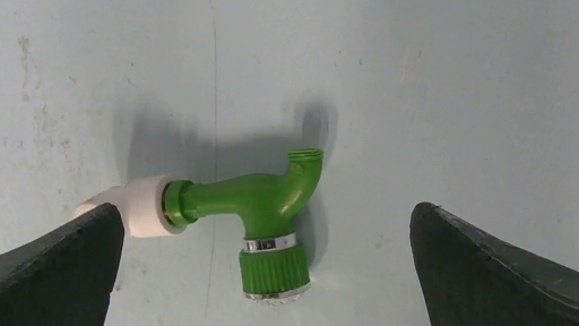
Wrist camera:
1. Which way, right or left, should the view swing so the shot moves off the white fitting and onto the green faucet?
Right.
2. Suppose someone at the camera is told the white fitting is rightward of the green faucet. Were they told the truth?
No.
